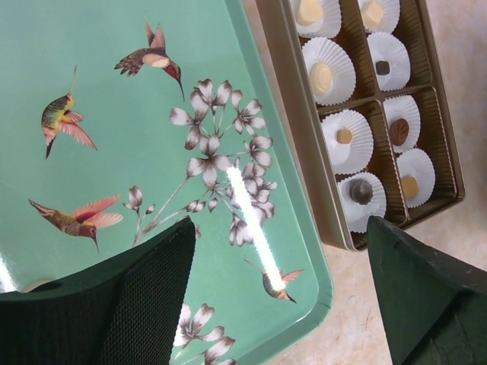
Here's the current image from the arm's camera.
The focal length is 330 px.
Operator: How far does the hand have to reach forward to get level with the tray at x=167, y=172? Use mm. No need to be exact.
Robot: 134mm
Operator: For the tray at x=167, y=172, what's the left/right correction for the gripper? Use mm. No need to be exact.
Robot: 112mm to the left
